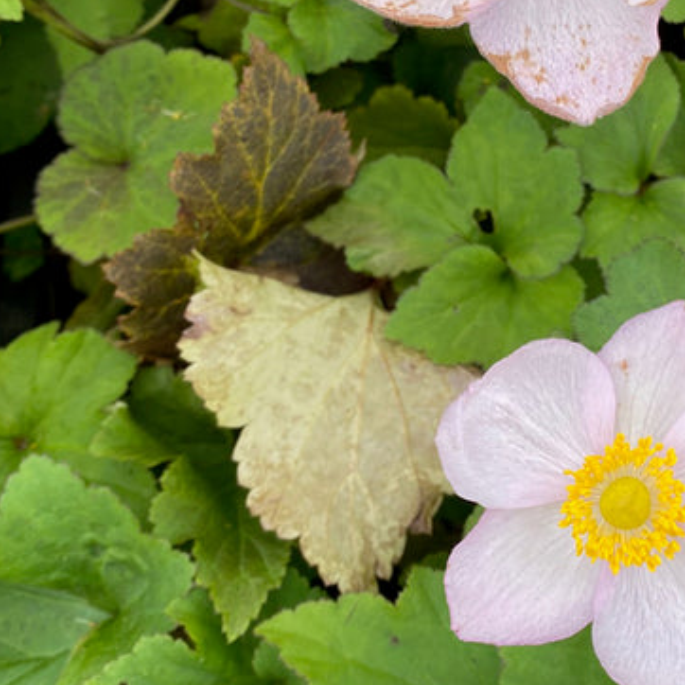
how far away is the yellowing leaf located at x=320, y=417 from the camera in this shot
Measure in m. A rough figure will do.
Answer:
I'd say 0.29 m.
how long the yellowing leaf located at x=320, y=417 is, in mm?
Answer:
I make the yellowing leaf located at x=320, y=417 about 67 mm.
